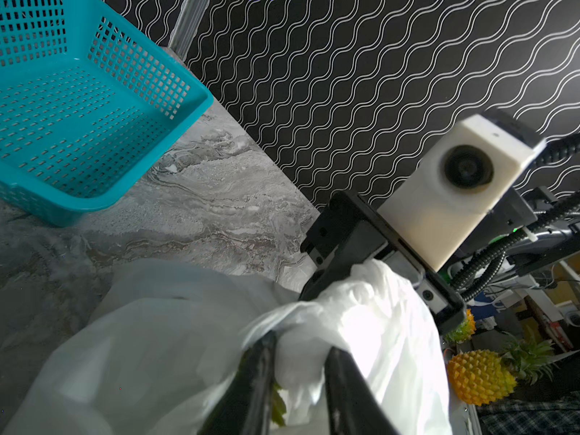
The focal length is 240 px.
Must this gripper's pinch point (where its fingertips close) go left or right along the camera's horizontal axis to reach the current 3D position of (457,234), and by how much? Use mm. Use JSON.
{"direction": "right", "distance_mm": 84}

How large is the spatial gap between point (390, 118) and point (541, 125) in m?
0.30

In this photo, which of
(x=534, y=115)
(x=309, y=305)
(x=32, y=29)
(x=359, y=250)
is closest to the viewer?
(x=309, y=305)

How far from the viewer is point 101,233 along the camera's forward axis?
1.103 feet

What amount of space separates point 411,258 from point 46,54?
59.7 centimetres

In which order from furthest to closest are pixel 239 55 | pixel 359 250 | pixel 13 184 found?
pixel 239 55, pixel 13 184, pixel 359 250

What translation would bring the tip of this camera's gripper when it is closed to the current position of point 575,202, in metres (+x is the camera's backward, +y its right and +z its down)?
(-0.013, 0.133, -0.053)

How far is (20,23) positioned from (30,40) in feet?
0.08

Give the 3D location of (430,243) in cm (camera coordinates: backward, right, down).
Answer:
(-13.8, 8.2, 1.4)

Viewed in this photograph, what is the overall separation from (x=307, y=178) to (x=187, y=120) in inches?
15.82

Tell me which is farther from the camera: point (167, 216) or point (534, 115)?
point (534, 115)

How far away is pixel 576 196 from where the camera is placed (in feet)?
0.36

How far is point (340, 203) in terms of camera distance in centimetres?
16.5

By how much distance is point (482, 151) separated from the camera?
9.9cm

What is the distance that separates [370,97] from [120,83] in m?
0.54

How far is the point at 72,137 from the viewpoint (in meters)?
0.38

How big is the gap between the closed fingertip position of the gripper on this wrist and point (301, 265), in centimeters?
45.9

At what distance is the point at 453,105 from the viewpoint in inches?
20.44

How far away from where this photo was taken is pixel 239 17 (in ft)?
2.04

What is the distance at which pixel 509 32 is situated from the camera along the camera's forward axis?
43.5 centimetres

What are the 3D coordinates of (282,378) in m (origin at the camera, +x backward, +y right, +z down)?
(-0.086, -0.002, 0.051)

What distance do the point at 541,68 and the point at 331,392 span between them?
0.69 meters

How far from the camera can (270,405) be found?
79 mm

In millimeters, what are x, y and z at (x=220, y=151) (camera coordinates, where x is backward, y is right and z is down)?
(-580, -163, -148)

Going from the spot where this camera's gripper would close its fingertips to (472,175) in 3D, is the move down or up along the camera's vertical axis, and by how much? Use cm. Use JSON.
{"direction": "up", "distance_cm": 6.4}

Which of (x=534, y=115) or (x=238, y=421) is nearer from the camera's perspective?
(x=238, y=421)

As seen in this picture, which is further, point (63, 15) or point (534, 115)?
point (534, 115)
